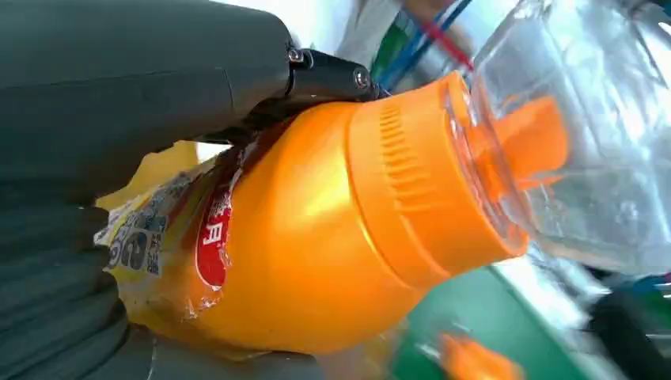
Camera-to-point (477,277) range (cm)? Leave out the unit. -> 58.7
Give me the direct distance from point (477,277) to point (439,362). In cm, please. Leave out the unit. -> 23.2
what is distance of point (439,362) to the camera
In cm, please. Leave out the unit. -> 39.6
